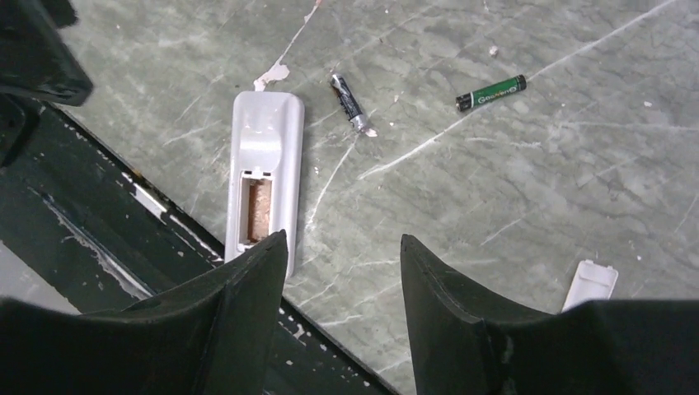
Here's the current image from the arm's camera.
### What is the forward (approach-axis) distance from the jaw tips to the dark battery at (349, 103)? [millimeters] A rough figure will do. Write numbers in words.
One hundred twenty millimetres.

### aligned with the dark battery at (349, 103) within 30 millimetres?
Yes.

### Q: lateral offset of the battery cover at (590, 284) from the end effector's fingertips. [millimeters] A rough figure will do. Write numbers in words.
Right: one hundred fifty-seven millimetres.

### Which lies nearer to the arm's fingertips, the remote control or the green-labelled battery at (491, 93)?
The remote control.

